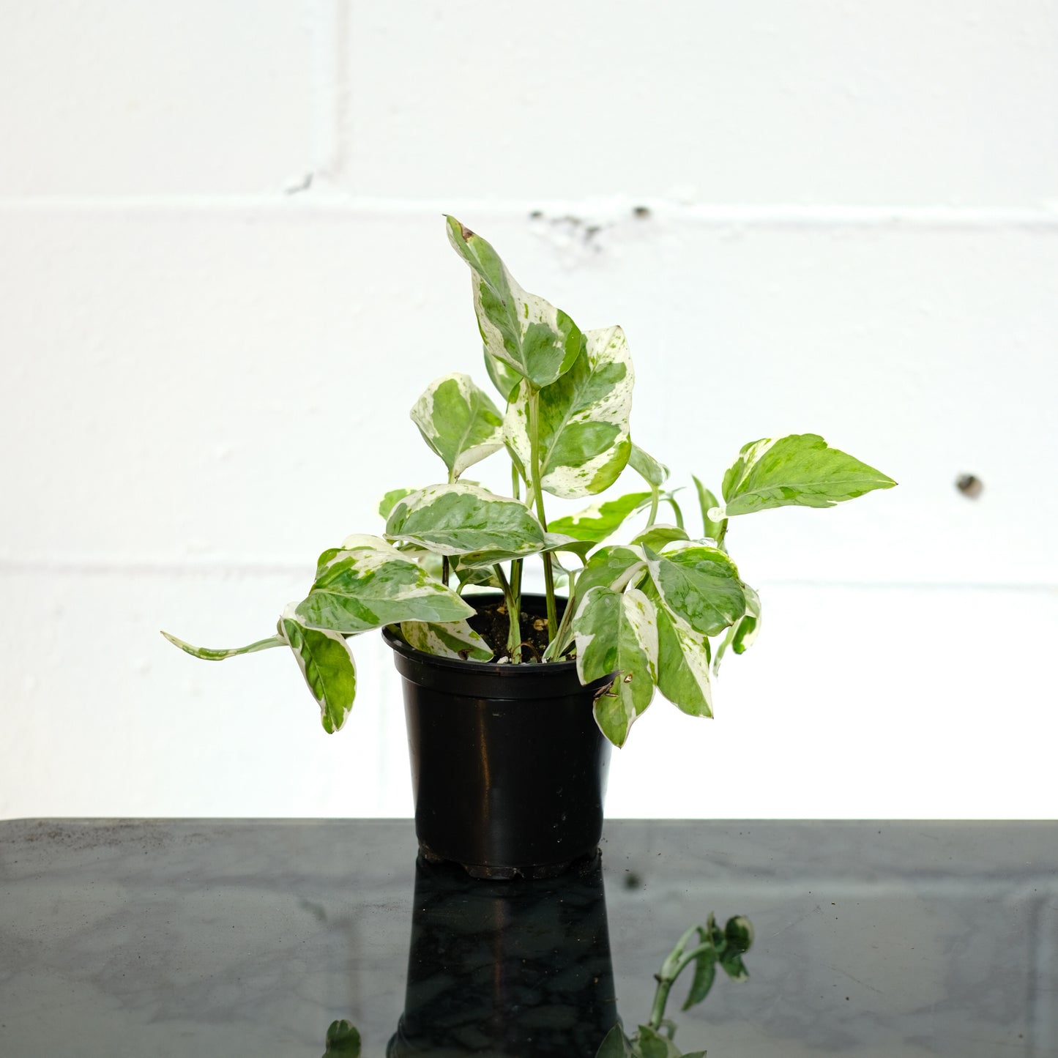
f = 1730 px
Q1. Can you tell how far the variegated leaf at (580,420) is from the camera?
A1. 0.867m

Q2. How much distance separates the camera from the nursery pot at (504,760)?
A2. 0.876m

Q3. i need the depth for the spot at pixel (801,20)
A3. 1.174m

Q4. Depth estimate for the potted plant at (565,640), please.
A4. 0.884m

Q5. Please compute the straight-line distance between the plant stem at (539,508) and the green leaf at (375,589).
A5. 0.114m

